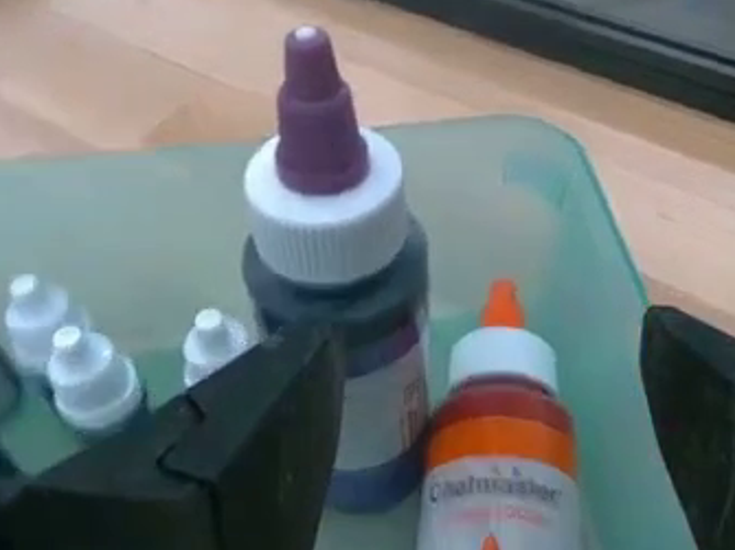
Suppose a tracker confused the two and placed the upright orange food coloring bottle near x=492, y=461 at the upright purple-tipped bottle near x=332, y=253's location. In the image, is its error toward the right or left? Left
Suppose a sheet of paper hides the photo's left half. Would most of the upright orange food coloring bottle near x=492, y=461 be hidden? No
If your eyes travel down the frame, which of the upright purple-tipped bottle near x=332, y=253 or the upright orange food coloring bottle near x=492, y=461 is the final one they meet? The upright orange food coloring bottle
